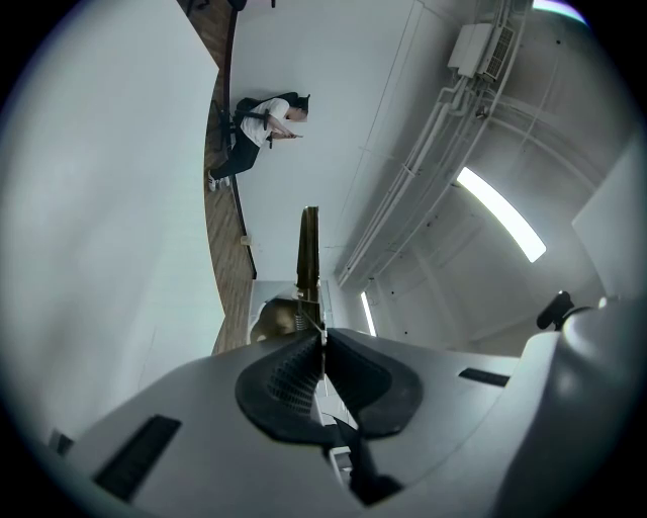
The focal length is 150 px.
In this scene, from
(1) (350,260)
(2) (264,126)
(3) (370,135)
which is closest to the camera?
(2) (264,126)

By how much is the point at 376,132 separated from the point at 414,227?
1972 mm

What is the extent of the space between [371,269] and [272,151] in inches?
137.42

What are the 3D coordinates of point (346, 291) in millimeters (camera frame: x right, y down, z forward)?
(755, 1121, 4711)

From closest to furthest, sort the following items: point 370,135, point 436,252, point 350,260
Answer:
1. point 370,135
2. point 436,252
3. point 350,260

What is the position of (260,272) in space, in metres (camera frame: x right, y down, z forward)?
(-1.857, 0.487, 4.374)

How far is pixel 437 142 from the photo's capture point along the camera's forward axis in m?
1.716

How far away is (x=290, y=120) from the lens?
163.9cm

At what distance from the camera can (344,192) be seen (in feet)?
8.875

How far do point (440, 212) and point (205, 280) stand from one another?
134.65 inches

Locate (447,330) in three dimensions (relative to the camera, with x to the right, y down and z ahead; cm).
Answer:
(230.3, 136.5, 218.8)

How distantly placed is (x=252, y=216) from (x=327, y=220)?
153.4cm

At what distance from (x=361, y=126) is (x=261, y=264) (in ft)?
12.662

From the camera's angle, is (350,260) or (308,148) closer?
(308,148)

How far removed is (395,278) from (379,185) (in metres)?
2.345

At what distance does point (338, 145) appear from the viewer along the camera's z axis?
2006 millimetres

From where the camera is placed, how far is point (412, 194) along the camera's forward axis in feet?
8.592

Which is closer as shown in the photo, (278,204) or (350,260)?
(278,204)

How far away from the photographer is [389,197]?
7.923 ft

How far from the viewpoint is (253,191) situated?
2.431 meters

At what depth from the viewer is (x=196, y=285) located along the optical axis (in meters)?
0.377

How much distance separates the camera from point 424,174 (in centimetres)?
225.1

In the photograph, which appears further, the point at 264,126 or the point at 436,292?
the point at 436,292
